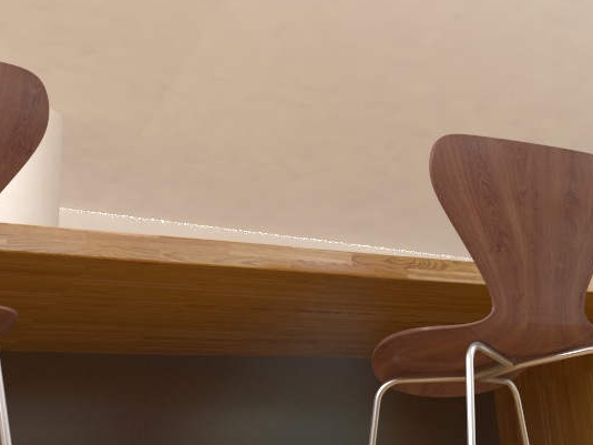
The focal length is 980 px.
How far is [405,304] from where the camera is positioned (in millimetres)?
2084

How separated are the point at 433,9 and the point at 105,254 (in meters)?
4.39

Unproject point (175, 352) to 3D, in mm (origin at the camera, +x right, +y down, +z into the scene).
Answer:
(-285, 308, 2403)

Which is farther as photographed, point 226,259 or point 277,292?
point 277,292

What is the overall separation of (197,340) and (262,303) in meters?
0.34

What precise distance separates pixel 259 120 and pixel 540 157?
544cm

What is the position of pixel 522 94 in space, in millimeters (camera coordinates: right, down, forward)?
(1561, -880, 6658)

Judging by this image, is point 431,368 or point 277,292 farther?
point 277,292

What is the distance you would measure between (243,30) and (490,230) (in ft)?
14.9

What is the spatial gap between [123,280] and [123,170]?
5.97m

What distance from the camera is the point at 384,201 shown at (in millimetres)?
8387

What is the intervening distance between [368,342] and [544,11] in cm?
382

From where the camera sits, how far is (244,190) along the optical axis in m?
8.08

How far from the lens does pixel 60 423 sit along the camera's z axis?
227 centimetres

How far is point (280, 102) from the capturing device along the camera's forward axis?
6735mm

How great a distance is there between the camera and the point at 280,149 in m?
7.40

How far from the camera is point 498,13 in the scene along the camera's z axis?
572 centimetres

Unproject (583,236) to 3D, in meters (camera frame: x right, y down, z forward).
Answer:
(0.48, 0.02, 1.62)

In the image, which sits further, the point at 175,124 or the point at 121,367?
the point at 175,124

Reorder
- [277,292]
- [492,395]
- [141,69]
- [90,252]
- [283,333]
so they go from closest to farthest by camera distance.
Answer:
[90,252] → [277,292] → [283,333] → [492,395] → [141,69]

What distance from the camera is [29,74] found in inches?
51.1

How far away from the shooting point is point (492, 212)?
5.08 feet

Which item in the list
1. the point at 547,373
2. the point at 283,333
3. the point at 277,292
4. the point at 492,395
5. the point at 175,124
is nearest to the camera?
the point at 277,292
